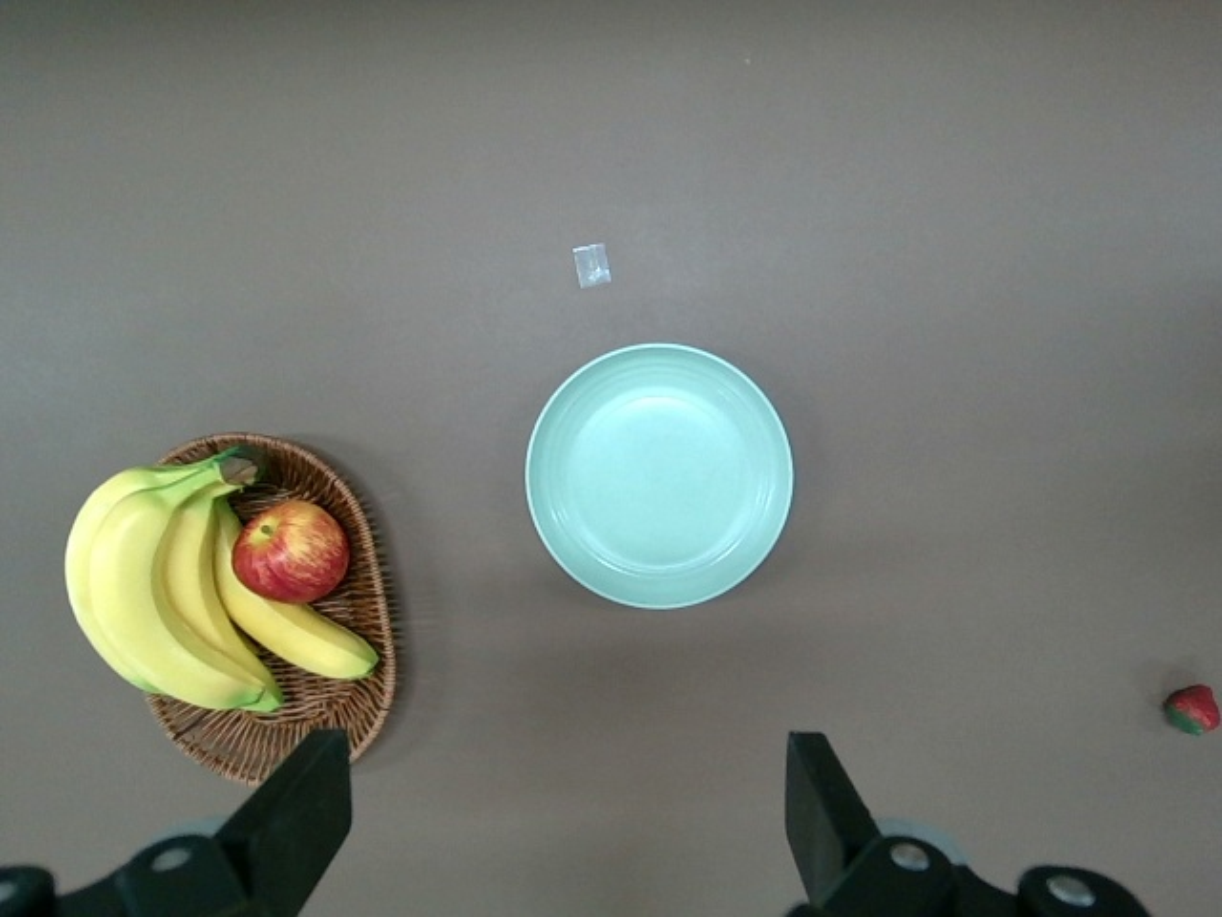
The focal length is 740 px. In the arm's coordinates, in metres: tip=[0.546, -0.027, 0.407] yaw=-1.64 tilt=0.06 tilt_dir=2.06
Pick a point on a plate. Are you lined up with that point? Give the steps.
Plate: at (659, 463)
Spot straight below the gripper: (632, 483)
Gap right in the image: about 0.021 m
Gap up in the image: about 0.015 m
Image right, in the arm's axes = (cos(yaw), sin(yaw)) = (cos(-1.64), sin(-1.64)) = (-0.069, -0.998)
Image up, in the arm's axes = (-sin(yaw), cos(yaw)) = (0.998, -0.069)
Move = gap right * image right + gap up * image up = 0.021 * (-0.069, -0.998) + 0.015 * (0.998, -0.069) = (0.014, -0.022) m
Target = tip + move = (0.546, -0.027) + (0.014, -0.022) = (0.560, -0.049) m
Length of the move = sqrt(0.014^2 + (-0.022)^2) = 0.026 m
Lined up (within 0.02 m)? 0.026 >= 0.02, so no
